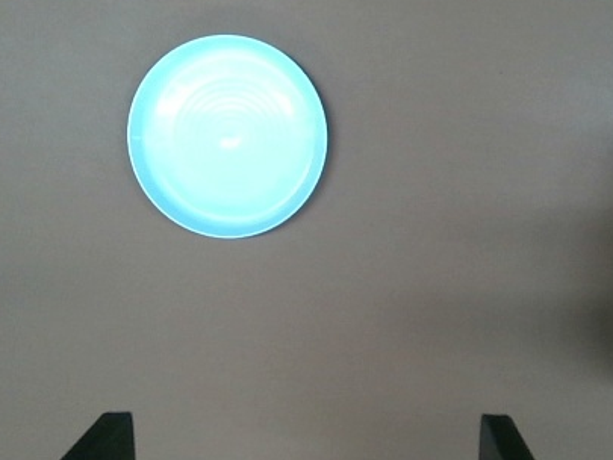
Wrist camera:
Q: Give me the direct distance from the light blue plate at 226,138 to point 601,395. In centimeters, please.
A: ~44.4 centimetres
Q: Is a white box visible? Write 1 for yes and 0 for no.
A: 0
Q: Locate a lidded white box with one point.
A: not in frame
